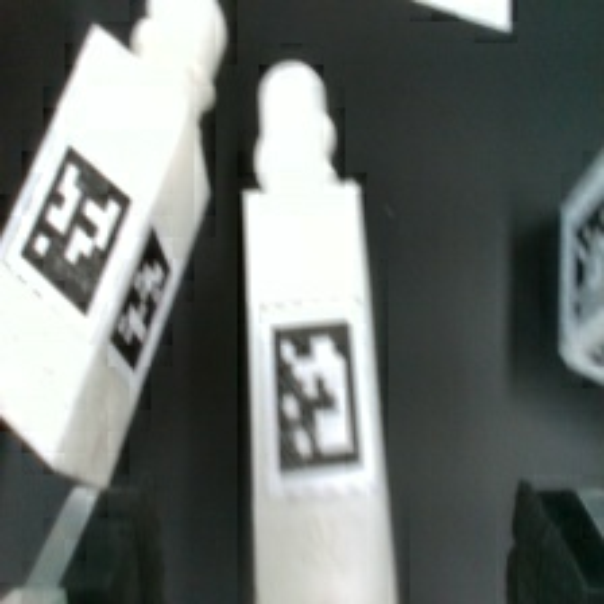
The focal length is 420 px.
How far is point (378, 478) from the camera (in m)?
0.098
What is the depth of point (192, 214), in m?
0.133
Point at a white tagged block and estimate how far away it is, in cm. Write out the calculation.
Position in the image: (322, 508)
Opposite edges: (249, 338), (370, 331)
Size in the image = √((370 - 249)² + (338 - 331)²) = 121 px
Actual size ≈ 3.0 cm
Distance = focal length · actual size / size in the image = 420 · 3.0 / 121 = 10.4 cm
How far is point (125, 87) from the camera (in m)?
0.114
